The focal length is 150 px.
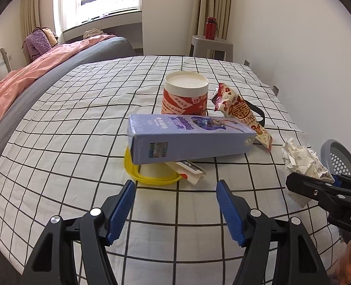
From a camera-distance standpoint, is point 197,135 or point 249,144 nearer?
point 197,135

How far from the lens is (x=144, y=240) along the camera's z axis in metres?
0.116

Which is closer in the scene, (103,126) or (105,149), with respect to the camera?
(105,149)

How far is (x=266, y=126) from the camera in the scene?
0.234 metres

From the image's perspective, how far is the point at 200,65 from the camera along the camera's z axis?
43.1 centimetres

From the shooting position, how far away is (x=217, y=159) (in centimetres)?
18.5

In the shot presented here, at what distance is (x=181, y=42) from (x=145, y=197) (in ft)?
6.603

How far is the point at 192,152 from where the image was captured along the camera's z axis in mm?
140

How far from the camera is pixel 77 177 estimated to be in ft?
0.514

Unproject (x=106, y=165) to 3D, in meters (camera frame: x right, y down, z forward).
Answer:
(-0.088, 0.029, 0.172)

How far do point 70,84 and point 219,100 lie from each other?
0.437 meters

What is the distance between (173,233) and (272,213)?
0.387 ft

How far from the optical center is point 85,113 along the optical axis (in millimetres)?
248

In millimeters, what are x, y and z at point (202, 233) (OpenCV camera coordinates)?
(27, 89, 123)

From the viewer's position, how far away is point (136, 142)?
0.375ft

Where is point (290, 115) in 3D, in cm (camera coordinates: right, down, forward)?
(62.5, -15.5, 61.3)

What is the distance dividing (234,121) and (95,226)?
18.5 cm

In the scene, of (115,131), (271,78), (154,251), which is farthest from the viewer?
(271,78)

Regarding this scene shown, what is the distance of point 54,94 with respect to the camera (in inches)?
12.13

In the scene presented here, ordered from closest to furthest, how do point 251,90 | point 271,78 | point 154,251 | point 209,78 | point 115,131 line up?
point 154,251 < point 115,131 < point 251,90 < point 209,78 < point 271,78

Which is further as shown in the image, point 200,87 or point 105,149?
point 105,149

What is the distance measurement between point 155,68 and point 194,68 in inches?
4.60

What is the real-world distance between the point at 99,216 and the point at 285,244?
0.346ft
